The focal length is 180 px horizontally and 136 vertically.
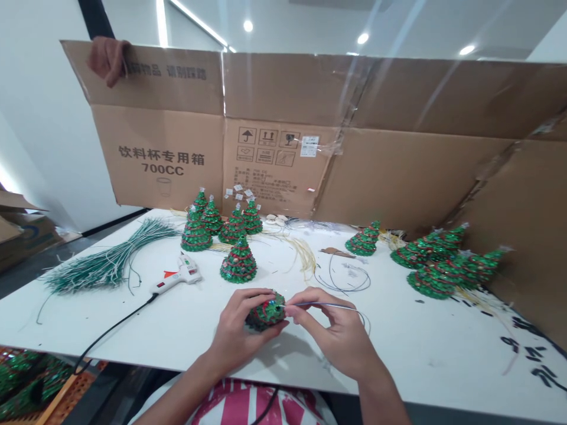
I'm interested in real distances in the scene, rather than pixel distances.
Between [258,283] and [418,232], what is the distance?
0.71 m

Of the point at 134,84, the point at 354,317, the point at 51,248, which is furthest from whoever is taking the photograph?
the point at 51,248

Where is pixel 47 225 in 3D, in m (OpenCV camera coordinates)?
(-1.797, 0.128, 1.211)

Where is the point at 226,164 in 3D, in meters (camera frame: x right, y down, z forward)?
(-0.222, -0.242, 0.684)

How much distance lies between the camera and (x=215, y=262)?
1.753ft

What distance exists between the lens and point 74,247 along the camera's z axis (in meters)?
1.29

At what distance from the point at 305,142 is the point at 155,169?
57.9 centimetres

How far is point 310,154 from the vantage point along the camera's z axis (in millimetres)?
625

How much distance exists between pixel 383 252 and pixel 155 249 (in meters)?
0.79

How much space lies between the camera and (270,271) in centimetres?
53.5

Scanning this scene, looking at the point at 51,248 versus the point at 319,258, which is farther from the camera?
the point at 51,248

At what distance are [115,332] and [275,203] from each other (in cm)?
61.0

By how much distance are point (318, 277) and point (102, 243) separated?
649 millimetres

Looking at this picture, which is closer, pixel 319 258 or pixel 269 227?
pixel 319 258

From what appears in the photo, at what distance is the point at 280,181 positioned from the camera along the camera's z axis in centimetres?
68.7

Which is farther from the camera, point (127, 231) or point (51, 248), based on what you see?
point (51, 248)

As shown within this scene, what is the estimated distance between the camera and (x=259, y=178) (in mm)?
690

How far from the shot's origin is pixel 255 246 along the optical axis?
636 millimetres

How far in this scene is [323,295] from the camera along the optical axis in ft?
0.82

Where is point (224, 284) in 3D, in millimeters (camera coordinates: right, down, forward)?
(-152, 243, 457)

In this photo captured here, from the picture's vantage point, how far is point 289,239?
2.329ft

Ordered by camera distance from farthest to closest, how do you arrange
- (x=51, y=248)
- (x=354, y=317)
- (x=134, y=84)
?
(x=51, y=248)
(x=134, y=84)
(x=354, y=317)

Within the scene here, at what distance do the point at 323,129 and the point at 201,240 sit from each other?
587 millimetres
